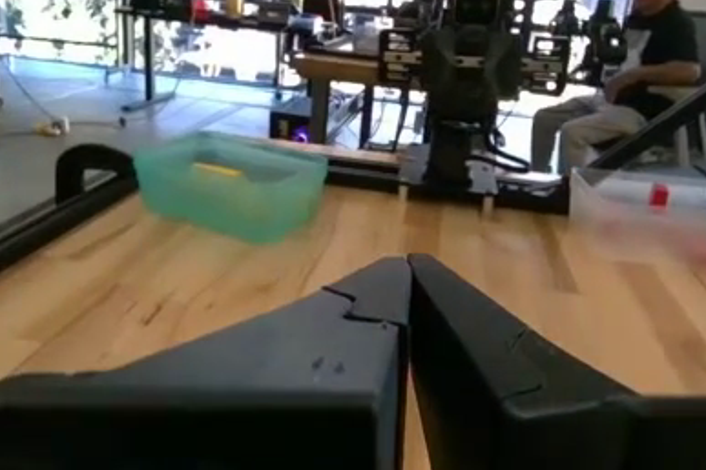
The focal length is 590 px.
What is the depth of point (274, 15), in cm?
362.9
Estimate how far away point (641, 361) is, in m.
0.45
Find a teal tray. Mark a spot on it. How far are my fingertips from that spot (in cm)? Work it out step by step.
Where the fingertips would meet: at (403, 282), depth ~ 11.0 cm
Teal tray: at (236, 184), depth ~ 57.6 cm
Ahead = object depth - fingertip depth = 57.6 - 11.0 = 46.6 cm
Right of the fingertips ~ -12.0 cm
Down from the fingertips ~ -1.4 cm
Total distance = sqrt(ahead**2 + right**2 + down**2) = sqrt(46.6**2 + (-12.0)**2 + (-1.4)**2) = 48.1 cm
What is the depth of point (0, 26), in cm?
440.3
